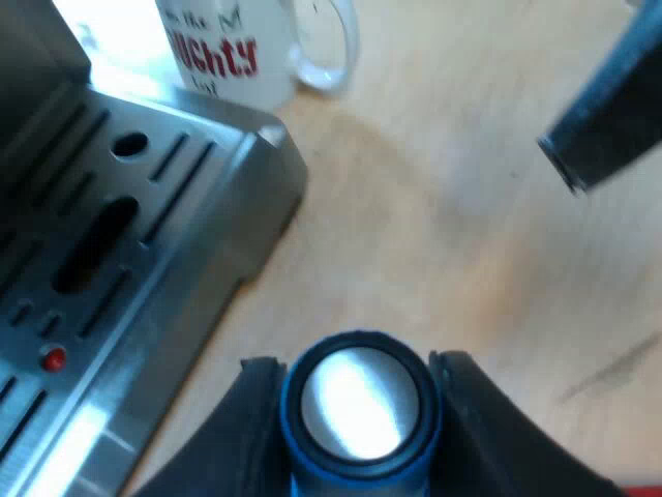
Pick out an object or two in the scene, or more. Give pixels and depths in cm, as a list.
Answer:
- white mug [248,52]: 36.7 cm
- blue tamper [357,414]: 9.4 cm

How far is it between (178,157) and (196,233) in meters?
0.05

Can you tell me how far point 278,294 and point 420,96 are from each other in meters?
0.17

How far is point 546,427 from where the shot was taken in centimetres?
28.6

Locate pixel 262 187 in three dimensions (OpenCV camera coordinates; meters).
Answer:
(-0.039, -0.038, 0.315)

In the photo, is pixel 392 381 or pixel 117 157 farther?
pixel 117 157

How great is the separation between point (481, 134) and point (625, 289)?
127mm

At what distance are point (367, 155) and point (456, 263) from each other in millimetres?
93

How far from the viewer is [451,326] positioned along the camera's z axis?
0.32m

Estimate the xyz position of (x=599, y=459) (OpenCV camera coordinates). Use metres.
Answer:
(0.113, 0.085, 0.276)

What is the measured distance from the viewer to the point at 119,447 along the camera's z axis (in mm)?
256

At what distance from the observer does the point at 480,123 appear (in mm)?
391

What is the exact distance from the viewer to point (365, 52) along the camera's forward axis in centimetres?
43.4

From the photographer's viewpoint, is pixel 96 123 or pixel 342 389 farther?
pixel 96 123

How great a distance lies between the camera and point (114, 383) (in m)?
0.25

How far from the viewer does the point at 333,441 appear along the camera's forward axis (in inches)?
3.63

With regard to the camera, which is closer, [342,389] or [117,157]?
[342,389]

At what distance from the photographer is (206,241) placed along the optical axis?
288 mm
